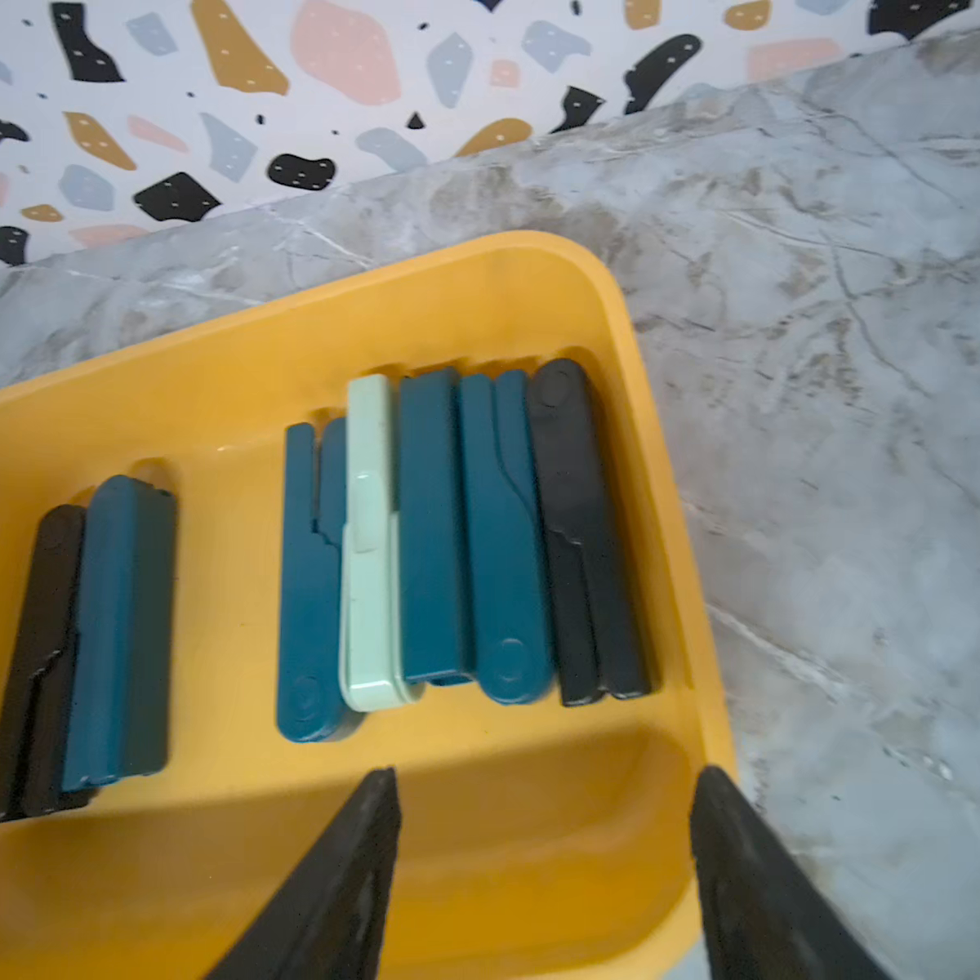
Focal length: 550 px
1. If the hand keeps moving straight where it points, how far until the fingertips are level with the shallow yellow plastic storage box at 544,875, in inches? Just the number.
2.3
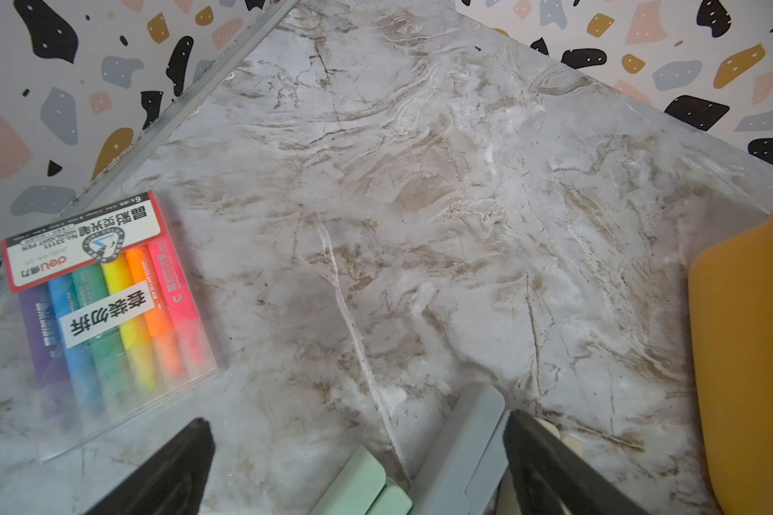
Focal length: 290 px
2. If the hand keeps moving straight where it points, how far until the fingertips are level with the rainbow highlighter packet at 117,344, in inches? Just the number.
3.0
